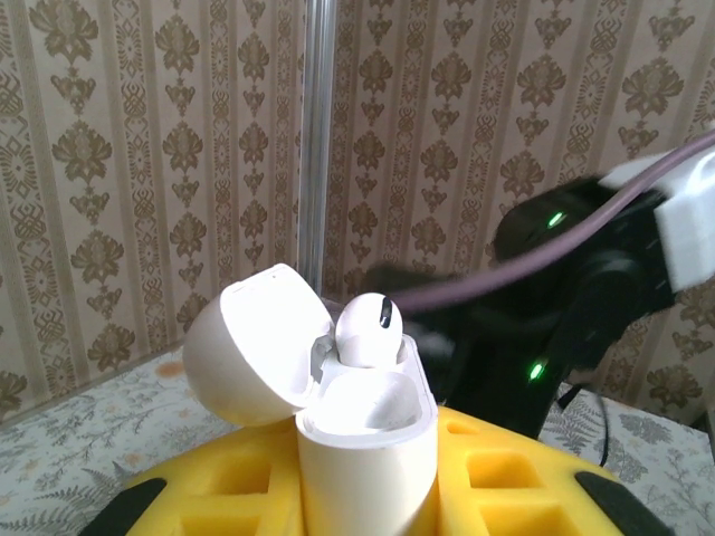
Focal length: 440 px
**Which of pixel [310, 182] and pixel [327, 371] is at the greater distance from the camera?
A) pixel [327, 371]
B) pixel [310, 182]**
B

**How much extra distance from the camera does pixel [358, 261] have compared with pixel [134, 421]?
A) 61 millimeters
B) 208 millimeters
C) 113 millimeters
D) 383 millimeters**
D

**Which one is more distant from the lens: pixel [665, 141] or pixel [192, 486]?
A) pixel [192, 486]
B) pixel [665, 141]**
B

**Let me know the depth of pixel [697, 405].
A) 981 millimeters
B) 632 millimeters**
B

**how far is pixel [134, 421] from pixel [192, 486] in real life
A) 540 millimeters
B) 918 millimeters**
A

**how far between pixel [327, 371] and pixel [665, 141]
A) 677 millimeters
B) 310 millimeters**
A

